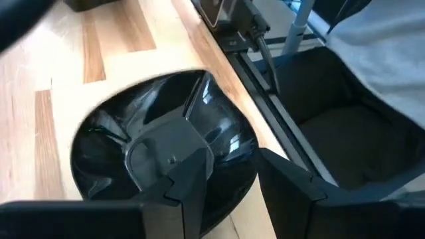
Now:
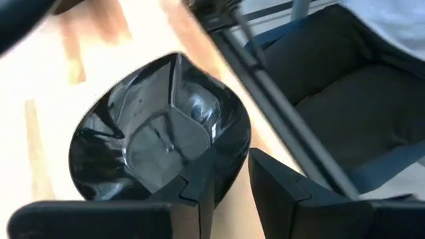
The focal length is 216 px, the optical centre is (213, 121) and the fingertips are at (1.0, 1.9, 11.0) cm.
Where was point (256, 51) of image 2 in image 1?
[274, 77]
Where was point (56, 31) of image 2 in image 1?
[76, 27]
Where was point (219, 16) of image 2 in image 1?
[237, 41]
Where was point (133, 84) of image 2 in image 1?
[152, 91]
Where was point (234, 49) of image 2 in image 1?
[252, 72]
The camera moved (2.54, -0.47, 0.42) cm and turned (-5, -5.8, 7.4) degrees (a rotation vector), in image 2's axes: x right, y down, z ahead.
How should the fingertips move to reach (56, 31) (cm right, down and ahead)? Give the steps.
Match in image 1: (76, 27)
Lens distortion: small
With the camera's turn undone = (76, 27) rotated by (5, 5.8, -7.4) degrees = (89, 27)
Disparity in x = 89 - 56 = 33 px
Pixels from centre = 89 - 213 = -124 px
Depth = (focal length · move right - pixels from centre · move ahead) / disparity = (216 · 2.54 - (-124) · 0.42) / 33 = (548.64 - (-52.08)) / 33 = 600.72 / 33 = 18.2 cm
Right of the camera ≈ -13.5 cm
Down from the camera ≈ -7.7 cm
From the fingertips = (right, down, depth) - fingertips = (-13.5, -7.7, 18.2) - (1.0, 1.9, 11.0) = (-14.5, -9.6, 7.2) cm
Would the fingertips close on that exact spot? no
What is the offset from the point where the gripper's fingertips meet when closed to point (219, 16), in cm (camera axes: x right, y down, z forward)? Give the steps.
Match in image 1: (237, 41)
Lens distortion: small
With the camera's turn undone = (237, 41) rotated by (5, 5.8, -7.4) degrees = (248, 13)
Disparity in x = 248 - 219 = 29 px
Pixels from centre = 248 - 213 = 35 px
Depth = (focal length · move right - pixels from centre · move ahead) / disparity = (216 · 2.54 - 35 · 0.42) / 29 = (548.64 - 14.7) / 29 = 533.94 / 29 = 18.4 cm
Right of the camera = (x - centre x) · depth / focal length = (219 - 213) · 18.4 / 216 = 0.5 cm
Down from the camera = (y - centre y) · depth / focal length = (16 - 121) · 18.4 / 216 = -8.9 cm
From the fingertips = (right, down, depth) - fingertips = (0.5, -8.9, 18.4) - (1.0, 1.9, 11.0) = (-0.5, -10.8, 7.4) cm
Would the fingertips close on that exact spot? no
